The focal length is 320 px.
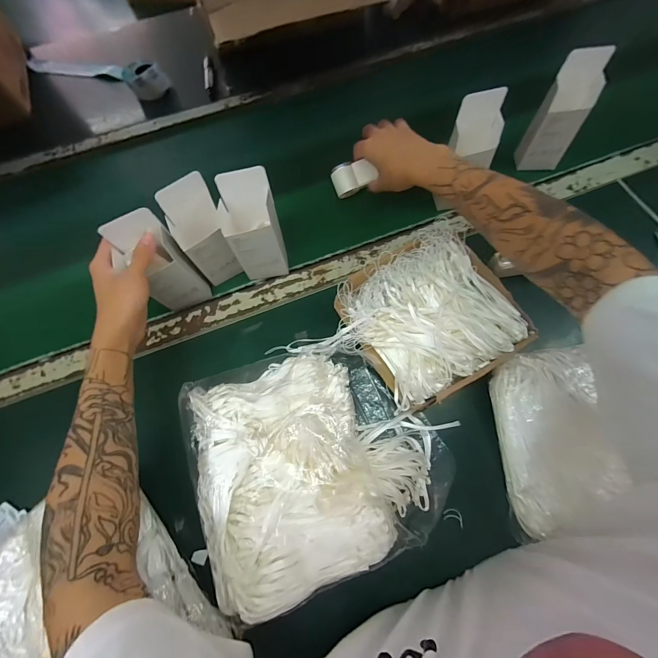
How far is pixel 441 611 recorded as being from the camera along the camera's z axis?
28.1 cm

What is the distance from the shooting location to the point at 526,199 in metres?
0.32

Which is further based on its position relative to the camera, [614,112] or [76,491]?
[614,112]

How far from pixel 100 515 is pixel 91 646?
0.09 meters

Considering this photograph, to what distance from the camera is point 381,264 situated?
43.8 centimetres

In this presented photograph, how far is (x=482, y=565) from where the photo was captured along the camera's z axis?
32.9 centimetres

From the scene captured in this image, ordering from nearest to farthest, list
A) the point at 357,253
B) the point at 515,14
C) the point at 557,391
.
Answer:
1. the point at 557,391
2. the point at 357,253
3. the point at 515,14

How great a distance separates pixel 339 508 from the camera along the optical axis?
0.34m

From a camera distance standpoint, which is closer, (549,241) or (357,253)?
(549,241)

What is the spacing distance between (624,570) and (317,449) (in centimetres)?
24.1

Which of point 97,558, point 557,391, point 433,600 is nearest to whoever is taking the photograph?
point 97,558

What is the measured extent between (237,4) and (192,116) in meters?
0.22

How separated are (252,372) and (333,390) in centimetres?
11.1

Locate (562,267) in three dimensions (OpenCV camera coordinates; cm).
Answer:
(21.9, -5.8, 29.7)

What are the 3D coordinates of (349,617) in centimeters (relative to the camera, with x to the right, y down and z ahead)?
(2.4, 34.2, 37.5)

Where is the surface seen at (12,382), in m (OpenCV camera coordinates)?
(-0.440, 0.075, 0.440)

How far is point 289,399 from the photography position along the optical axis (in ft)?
1.24

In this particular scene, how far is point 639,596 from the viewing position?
7.17 inches

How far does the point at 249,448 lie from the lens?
0.34m

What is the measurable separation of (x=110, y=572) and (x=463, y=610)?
29.7 cm

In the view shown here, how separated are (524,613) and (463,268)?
0.36 m

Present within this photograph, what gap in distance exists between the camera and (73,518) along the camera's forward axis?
267 mm

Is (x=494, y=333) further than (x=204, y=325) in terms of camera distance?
No
